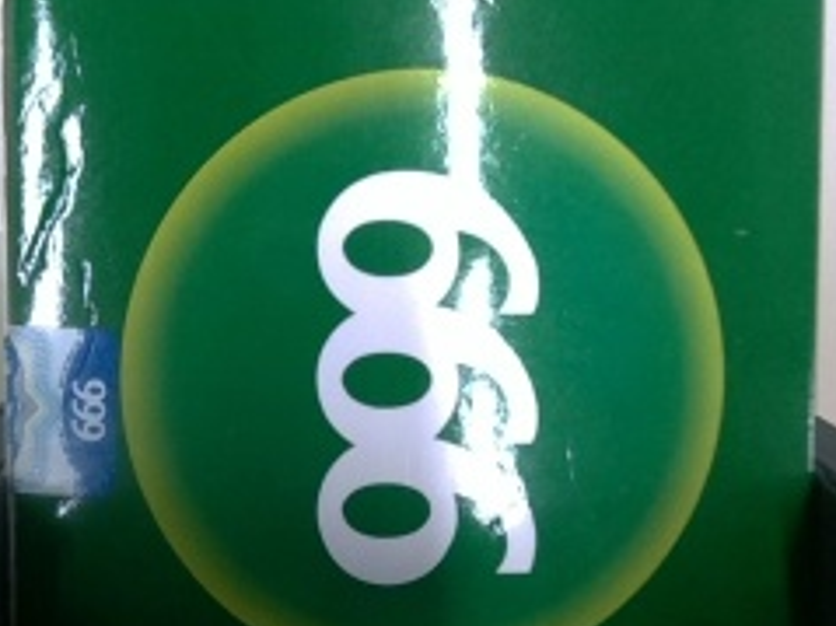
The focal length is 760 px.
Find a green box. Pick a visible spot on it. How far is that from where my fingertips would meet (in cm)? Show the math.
Where the fingertips would meet: at (383, 428), depth ~ 11.2 cm
Green box: at (411, 358), depth ~ 7.3 cm
Forward = object depth - fingertip depth = 7.3 - 11.2 = -3.9 cm
Right of the fingertips ~ 0.0 cm
Down from the fingertips ~ -0.9 cm
Total distance = sqrt(forward**2 + right**2 + down**2) = sqrt((-3.9)**2 + 0.0**2 + (-0.9)**2) = 4.0 cm
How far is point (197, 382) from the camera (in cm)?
7.3
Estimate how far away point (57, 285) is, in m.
0.07
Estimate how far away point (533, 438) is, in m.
0.07
